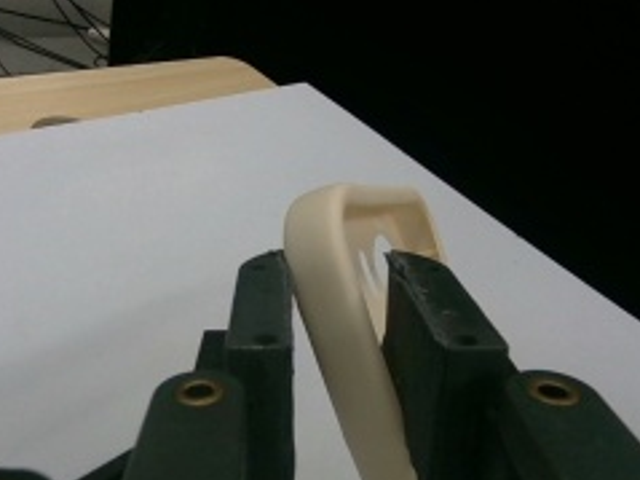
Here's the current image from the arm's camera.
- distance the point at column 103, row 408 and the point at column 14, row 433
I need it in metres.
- Around 0.035 metres.
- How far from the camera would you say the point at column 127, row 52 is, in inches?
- The camera is 54.9 inches from the point at column 127, row 52.
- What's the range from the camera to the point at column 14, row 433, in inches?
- The depth is 8.6 inches.
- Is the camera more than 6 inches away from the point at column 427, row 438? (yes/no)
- No
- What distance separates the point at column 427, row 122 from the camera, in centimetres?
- Roughly 111.4 centimetres from the viewpoint.
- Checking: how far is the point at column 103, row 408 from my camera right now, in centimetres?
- 24.1 centimetres or so.
